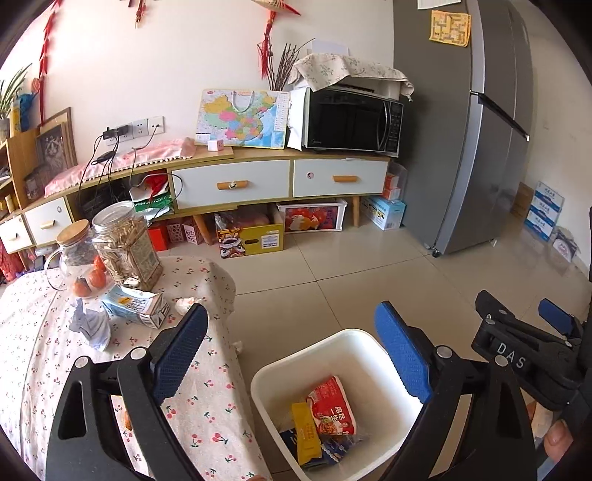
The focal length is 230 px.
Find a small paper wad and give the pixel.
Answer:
(185,303)

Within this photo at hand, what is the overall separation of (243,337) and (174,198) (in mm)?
594

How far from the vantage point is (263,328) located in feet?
2.219

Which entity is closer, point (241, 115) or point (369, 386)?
point (369, 386)

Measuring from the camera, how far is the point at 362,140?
862 mm

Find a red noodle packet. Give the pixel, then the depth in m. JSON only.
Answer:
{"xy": [333, 407], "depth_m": 0.398}

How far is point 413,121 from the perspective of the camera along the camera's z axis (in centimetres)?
92.8

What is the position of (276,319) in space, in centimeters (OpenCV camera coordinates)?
(-4.9, 23.9, 70.6)

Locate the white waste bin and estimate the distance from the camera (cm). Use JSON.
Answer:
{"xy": [355, 335], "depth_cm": 36.9}

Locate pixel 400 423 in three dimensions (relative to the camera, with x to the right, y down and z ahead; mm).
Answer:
(196, 322, 280)

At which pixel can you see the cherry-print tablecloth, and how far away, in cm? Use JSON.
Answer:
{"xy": [207, 414], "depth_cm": 20.2}

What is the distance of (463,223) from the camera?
0.861 metres

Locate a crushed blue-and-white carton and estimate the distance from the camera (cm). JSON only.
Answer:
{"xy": [135, 305], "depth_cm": 29.1}

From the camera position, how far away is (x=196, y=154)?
2.652ft

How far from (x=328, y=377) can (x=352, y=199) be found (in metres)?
0.956

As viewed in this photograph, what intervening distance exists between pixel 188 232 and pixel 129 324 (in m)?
0.778

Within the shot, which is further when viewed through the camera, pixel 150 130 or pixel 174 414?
pixel 150 130

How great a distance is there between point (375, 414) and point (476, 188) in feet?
3.247

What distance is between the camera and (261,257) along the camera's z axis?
0.959 metres

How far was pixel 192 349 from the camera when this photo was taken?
0.089 meters

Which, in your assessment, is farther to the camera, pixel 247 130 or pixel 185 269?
pixel 247 130

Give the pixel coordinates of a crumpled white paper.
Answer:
(91, 322)

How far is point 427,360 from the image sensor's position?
66 millimetres
